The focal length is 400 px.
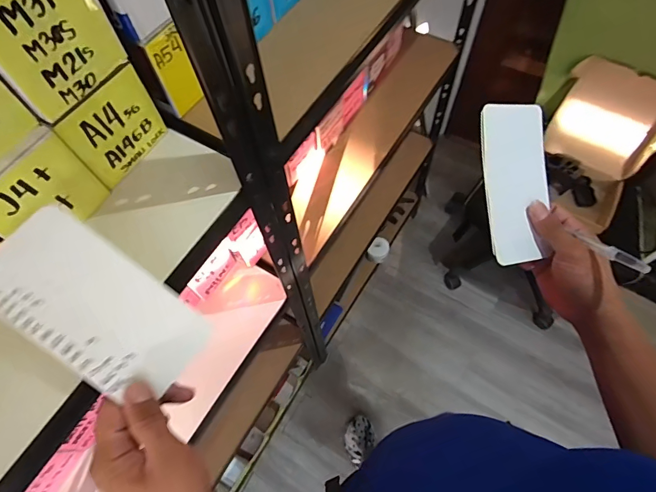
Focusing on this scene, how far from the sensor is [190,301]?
2.300 ft

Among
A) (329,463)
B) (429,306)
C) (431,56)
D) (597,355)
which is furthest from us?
(429,306)

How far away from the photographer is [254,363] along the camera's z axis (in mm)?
1033

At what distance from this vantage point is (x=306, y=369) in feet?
4.297

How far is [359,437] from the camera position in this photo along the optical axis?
1.341 m

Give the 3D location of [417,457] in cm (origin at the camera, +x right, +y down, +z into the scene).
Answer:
(11.8, 27.9, 51.7)

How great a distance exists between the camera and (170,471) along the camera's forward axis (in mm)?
278

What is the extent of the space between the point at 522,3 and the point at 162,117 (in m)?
1.416

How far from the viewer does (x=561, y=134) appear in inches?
48.33

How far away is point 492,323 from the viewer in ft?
5.129

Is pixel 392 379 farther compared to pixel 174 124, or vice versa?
pixel 392 379

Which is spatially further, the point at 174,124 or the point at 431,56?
the point at 431,56

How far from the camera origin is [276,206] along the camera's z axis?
517 mm

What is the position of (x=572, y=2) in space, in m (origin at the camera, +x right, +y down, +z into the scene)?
(0.651, -0.646, 1.066)

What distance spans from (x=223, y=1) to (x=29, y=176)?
219 mm

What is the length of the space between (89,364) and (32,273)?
8.1cm

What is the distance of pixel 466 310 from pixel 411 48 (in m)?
1.004

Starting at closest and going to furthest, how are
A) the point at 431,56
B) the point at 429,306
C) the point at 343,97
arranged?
the point at 343,97
the point at 431,56
the point at 429,306

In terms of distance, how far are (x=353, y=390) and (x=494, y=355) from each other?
0.565 m

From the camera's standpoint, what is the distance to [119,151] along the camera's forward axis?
1.333ft

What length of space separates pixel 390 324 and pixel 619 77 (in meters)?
1.058

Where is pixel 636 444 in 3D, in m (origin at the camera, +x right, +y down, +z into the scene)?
(0.323, 0.208, 0.413)

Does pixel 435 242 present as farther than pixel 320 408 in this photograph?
Yes
